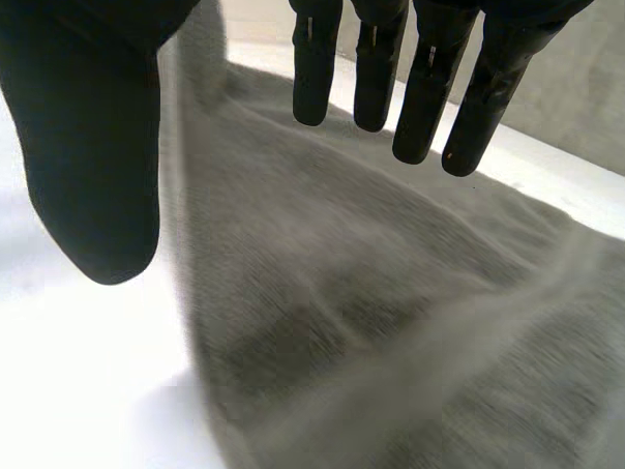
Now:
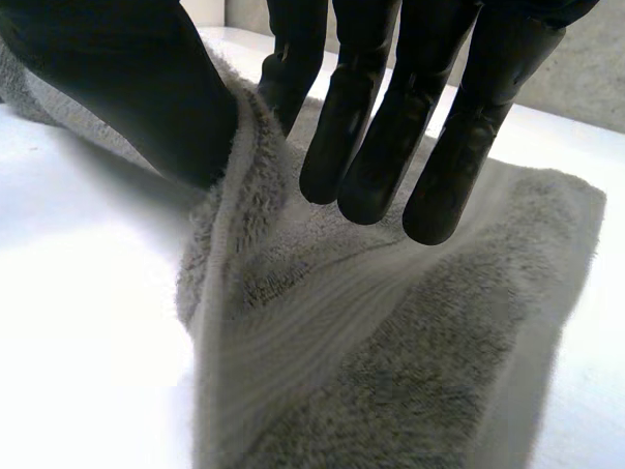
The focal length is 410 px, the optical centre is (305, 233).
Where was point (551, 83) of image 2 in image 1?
out of view
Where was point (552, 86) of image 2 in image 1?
out of view
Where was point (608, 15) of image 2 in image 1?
out of view
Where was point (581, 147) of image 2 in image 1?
out of view
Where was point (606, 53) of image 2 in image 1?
out of view
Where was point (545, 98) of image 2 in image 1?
out of view
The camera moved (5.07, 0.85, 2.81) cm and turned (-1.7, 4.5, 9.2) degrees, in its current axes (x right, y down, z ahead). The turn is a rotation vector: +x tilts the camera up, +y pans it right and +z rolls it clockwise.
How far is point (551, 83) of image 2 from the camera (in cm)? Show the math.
Match in image 1: out of view, so can't triangulate
Estimated depth ≈ 58.1 cm
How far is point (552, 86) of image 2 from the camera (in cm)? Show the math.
Match in image 1: out of view, so can't triangulate
Estimated depth ≈ 58.2 cm
